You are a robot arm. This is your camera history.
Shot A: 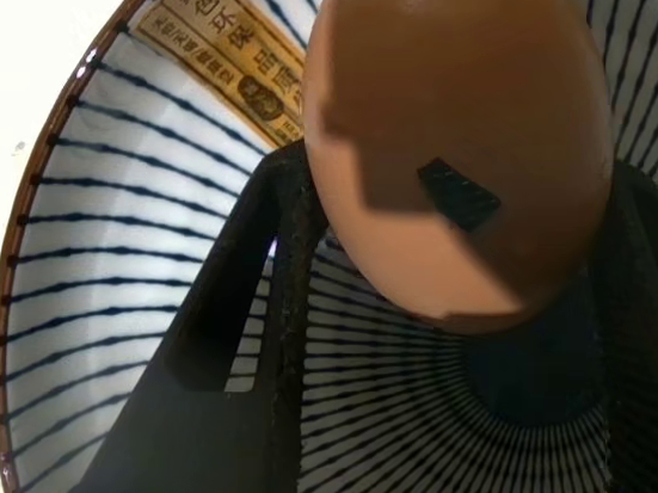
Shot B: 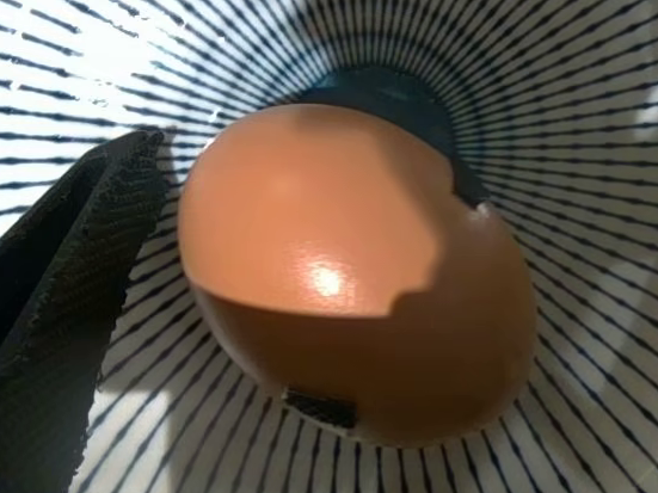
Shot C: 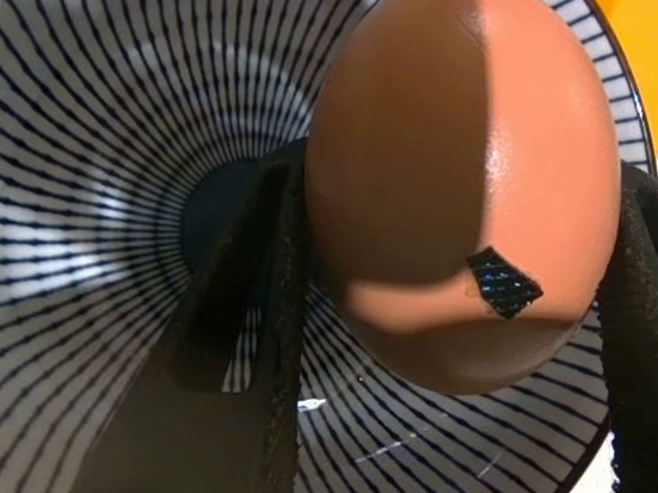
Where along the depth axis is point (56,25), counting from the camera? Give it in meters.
Roughly 0.106 m.
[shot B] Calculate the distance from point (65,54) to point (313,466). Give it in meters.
0.084 m or so.
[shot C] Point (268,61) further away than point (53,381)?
Yes.
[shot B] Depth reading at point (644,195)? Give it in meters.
0.140 m or so.
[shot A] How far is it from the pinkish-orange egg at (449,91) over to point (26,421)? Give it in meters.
I get 0.079 m.
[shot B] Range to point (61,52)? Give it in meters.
About 0.117 m.
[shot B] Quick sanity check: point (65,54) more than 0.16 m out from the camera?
No.
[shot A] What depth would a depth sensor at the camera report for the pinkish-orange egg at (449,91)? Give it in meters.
Maybe 0.089 m.
